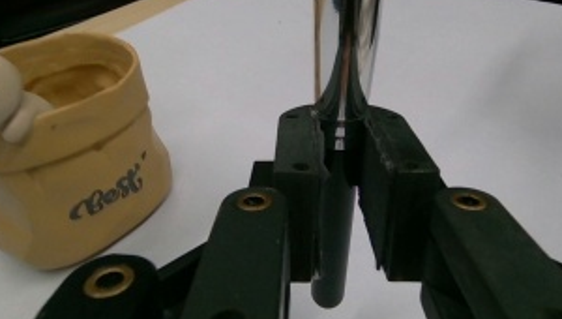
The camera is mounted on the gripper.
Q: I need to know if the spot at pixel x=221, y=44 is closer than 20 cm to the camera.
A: Nope
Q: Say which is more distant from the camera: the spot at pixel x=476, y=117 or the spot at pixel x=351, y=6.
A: The spot at pixel x=476, y=117
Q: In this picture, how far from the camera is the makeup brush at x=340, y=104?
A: 9.3 cm
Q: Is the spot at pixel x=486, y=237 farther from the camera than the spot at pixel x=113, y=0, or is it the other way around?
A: The spot at pixel x=113, y=0
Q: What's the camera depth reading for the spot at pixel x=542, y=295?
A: 5.1 cm
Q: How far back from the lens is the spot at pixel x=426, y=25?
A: 37.1 cm
